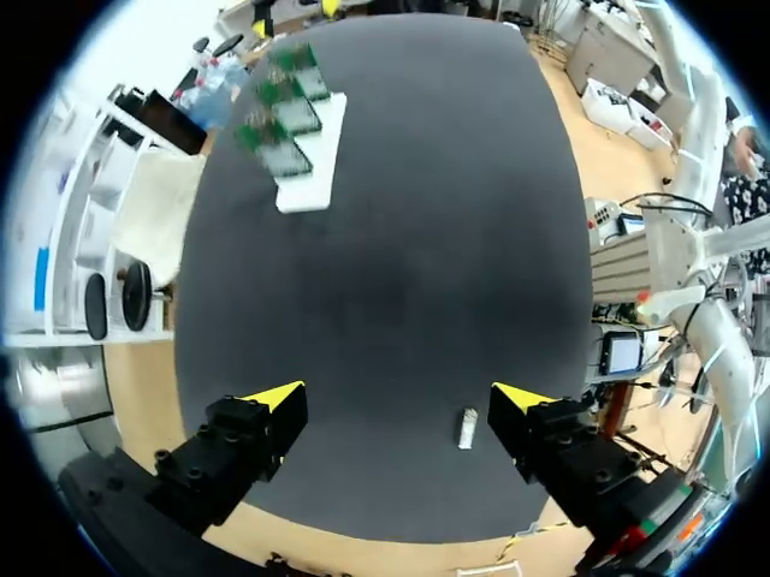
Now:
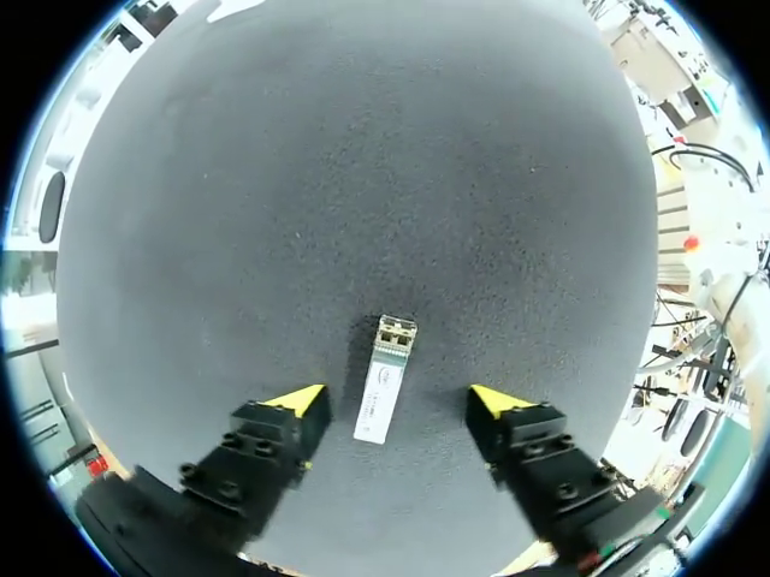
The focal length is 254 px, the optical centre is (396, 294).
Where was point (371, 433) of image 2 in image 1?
[466, 446]
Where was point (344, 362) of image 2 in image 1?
[455, 426]
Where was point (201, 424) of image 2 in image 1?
[391, 465]
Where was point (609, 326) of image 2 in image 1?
[553, 392]
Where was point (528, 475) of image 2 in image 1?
on the gripper
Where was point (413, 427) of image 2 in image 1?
[479, 441]
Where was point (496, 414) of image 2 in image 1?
on the gripper
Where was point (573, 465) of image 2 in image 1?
on the gripper
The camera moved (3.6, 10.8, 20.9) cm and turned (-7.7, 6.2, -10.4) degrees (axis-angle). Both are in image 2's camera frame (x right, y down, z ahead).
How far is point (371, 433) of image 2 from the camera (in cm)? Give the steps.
In image 1: (466, 446)
Lens distortion: too large to triangulate
Estimated depth ≈ 9.7 cm
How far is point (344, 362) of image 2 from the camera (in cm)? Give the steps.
In image 1: (455, 426)
Lens distortion: too large to triangulate
Estimated depth ≈ 10.0 cm
